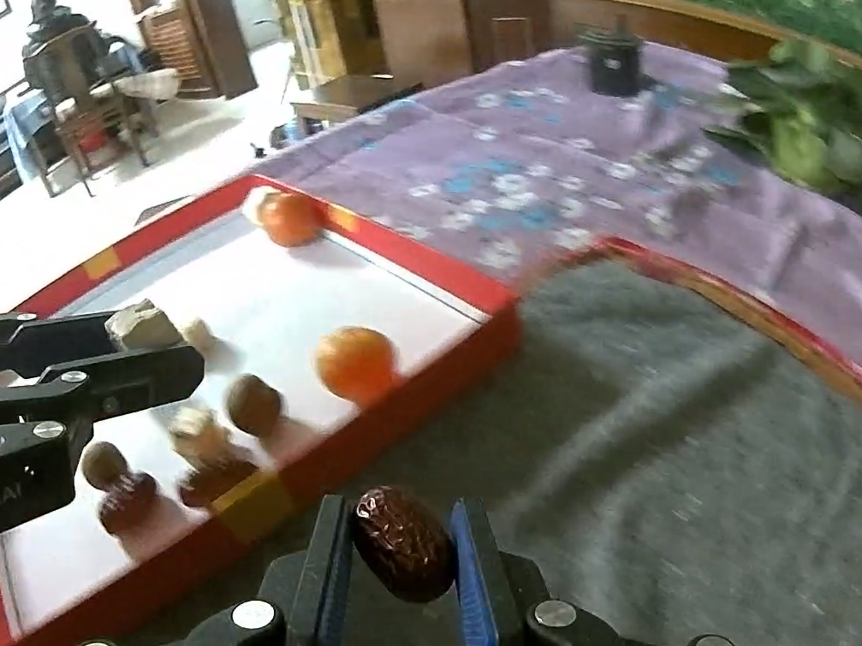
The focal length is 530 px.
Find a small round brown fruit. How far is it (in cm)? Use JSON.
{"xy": [251, 404], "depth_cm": 20.8}
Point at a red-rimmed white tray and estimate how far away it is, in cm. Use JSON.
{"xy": [51, 585], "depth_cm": 17.9}
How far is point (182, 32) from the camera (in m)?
3.108
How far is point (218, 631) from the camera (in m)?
0.072
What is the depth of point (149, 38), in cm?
349.3
